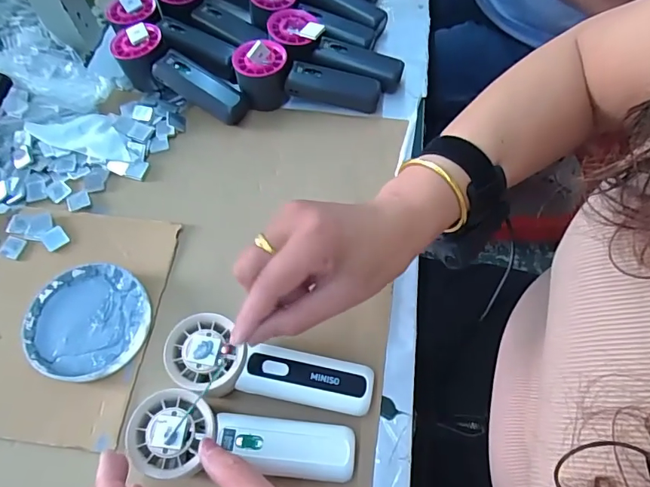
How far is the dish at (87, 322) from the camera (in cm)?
39.5
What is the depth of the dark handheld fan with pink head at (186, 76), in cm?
50.5
